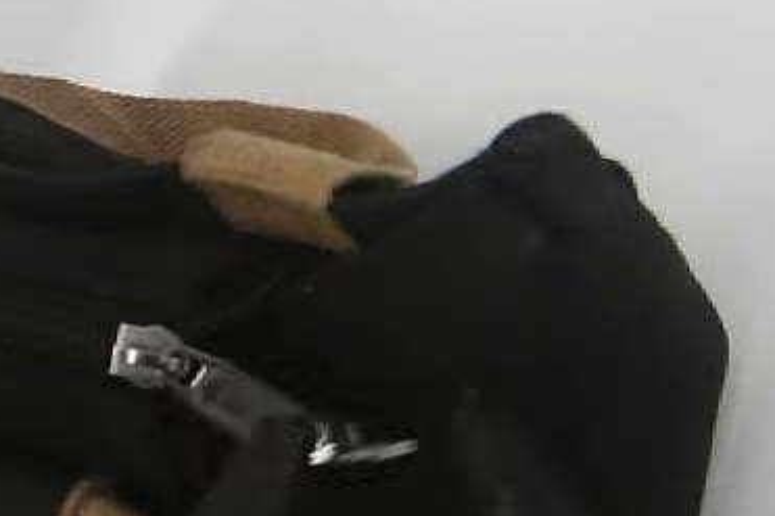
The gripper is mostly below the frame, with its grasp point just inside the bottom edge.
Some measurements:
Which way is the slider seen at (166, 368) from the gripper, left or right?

Looks like left.

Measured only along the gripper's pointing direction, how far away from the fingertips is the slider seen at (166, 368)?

0.7 in ahead.

